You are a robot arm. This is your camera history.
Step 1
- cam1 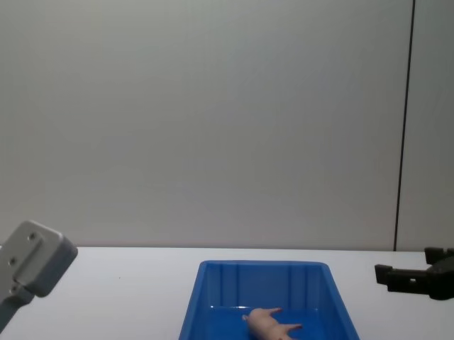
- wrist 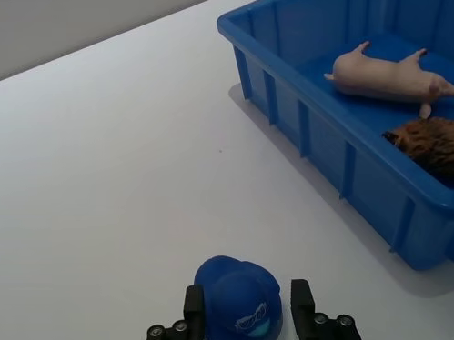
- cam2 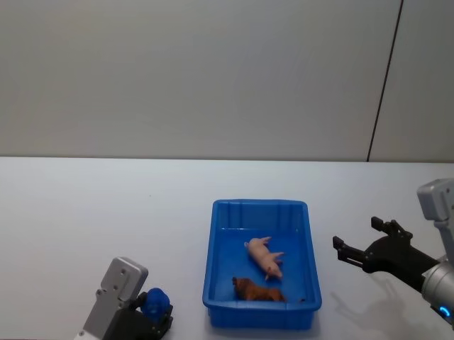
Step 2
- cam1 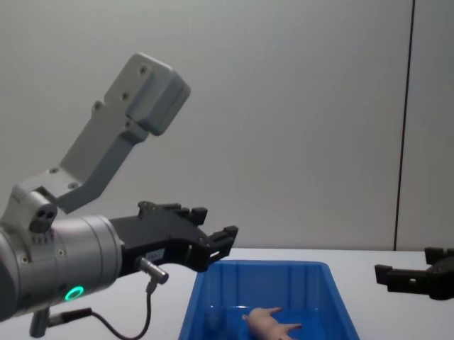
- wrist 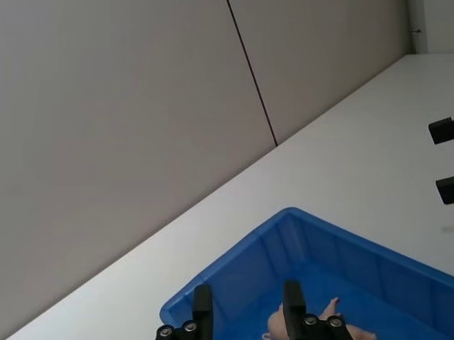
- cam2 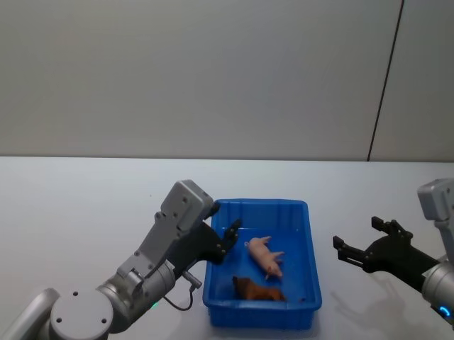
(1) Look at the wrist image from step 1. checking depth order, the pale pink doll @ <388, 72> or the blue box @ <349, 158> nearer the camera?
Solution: blue box
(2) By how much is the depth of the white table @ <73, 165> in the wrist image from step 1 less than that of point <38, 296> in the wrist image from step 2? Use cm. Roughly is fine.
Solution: 20
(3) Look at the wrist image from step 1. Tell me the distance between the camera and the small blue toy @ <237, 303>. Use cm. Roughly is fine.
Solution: 15
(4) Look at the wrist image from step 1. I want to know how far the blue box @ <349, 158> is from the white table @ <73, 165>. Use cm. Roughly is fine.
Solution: 22
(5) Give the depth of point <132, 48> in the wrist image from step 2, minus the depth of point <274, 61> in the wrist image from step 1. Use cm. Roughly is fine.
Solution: 28
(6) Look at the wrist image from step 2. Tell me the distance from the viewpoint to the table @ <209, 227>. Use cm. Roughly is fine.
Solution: 53
